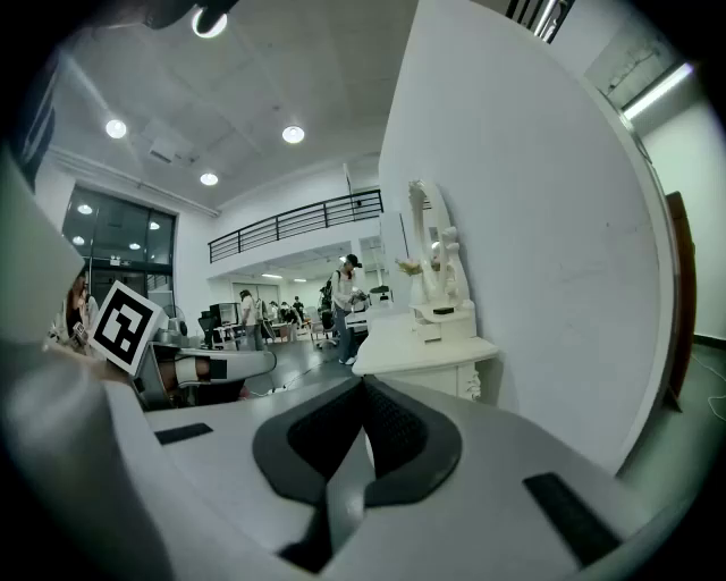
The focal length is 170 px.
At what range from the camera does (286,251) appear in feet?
14.574

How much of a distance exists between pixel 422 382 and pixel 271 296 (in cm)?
559.8

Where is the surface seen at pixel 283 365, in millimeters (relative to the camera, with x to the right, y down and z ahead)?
(-1419, 1318, 2714)

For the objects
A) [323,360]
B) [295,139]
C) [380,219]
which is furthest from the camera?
[295,139]

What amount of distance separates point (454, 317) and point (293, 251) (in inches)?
181.33

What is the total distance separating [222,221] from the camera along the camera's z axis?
480.4 centimetres

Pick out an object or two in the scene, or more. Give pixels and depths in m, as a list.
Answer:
- table (424, 346): 0.583 m

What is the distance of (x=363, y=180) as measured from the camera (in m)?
4.385

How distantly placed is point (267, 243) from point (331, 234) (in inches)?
78.72

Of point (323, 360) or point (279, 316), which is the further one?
point (279, 316)

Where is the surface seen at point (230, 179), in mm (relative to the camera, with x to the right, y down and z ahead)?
(-4217, -3538, 4055)

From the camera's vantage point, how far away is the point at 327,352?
3.209 m

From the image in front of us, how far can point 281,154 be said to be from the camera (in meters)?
3.806

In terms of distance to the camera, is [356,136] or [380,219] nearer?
[380,219]

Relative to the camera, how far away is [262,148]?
11.474ft

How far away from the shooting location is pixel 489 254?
0.468 meters

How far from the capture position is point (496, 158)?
0.317m

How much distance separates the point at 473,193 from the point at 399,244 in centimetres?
149.2
